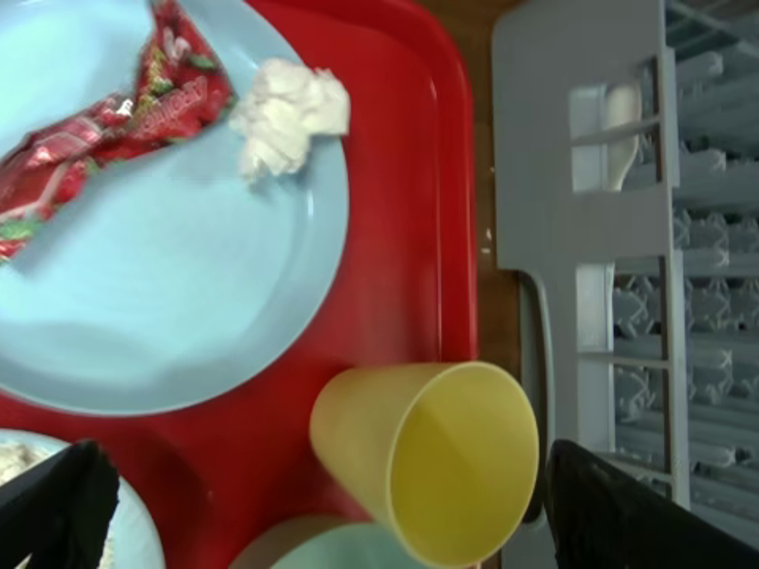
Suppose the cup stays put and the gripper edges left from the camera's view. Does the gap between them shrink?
no
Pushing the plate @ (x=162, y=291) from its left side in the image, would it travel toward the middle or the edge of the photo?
the middle
